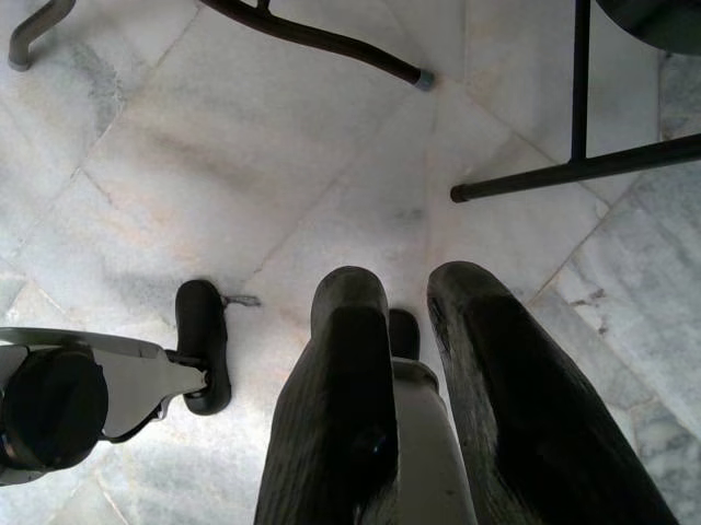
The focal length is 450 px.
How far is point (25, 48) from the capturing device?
64.7 centimetres

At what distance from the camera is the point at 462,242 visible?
24.30 inches

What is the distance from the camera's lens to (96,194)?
2.179 ft

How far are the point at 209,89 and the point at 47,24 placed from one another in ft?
0.711

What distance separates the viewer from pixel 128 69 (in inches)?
25.80

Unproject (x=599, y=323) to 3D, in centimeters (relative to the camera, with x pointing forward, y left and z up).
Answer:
(62.1, -35.2, -9.1)

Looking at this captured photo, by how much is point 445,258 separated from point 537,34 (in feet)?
1.102

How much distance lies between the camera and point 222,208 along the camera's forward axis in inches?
25.46

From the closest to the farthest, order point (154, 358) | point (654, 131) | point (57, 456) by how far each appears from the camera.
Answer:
point (57, 456) → point (154, 358) → point (654, 131)

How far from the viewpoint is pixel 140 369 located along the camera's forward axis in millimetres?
432

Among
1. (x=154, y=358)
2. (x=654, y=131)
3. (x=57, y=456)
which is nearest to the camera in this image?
(x=57, y=456)

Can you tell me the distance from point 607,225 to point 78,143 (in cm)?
78.1

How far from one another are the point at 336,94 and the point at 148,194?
31.5 centimetres

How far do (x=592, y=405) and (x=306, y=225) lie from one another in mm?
586

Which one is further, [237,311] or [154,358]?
[237,311]

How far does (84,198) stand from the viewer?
0.666m

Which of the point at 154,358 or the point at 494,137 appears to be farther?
the point at 494,137

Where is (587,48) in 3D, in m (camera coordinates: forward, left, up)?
(0.463, -0.251, 0.223)

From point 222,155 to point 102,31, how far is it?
0.267 meters

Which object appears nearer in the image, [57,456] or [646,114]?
[57,456]

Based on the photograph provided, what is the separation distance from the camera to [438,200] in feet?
2.035

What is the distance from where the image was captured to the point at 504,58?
2.007ft

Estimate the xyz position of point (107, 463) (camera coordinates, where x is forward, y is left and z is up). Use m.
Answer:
(0.663, 0.366, -0.308)
